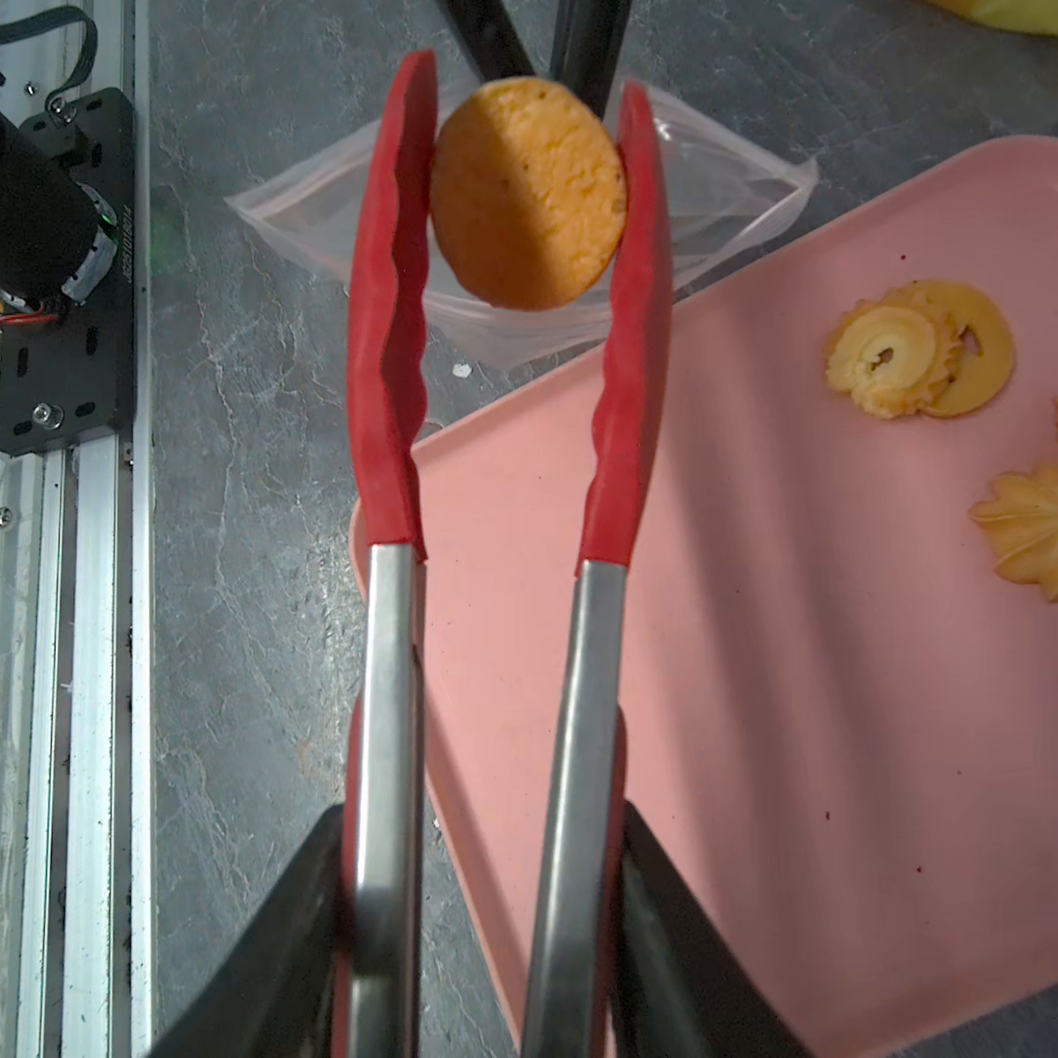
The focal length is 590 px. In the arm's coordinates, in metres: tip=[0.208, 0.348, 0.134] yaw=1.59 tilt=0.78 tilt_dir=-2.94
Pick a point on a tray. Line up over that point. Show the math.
Tray: pixel (794, 732)
Where the gripper would land: (545, 777)
Gap right in the picture ≈ 0.083 m
Gap up in the picture ≈ 0.014 m
Picture right, in the arm's axes = (cos(yaw), sin(yaw)) = (cos(1.59), sin(1.59)) = (-0.019, 1.000)
Picture up, in the arm's axes = (-sin(yaw), cos(yaw)) = (-1.000, -0.019)
Move = gap right × picture right + gap up × picture up = 0.083 × (-0.019, 1.000) + 0.014 × (-1.000, -0.019) = (-0.016, 0.083) m
Target = tip + move = (0.208, 0.348) + (-0.016, 0.083) = (0.192, 0.431) m
Distance to move = √((-0.016)² + 0.083²) = 0.085 m
Lined up to begin with (within 0.02 m)? 0.085 ≥ 0.02, so no
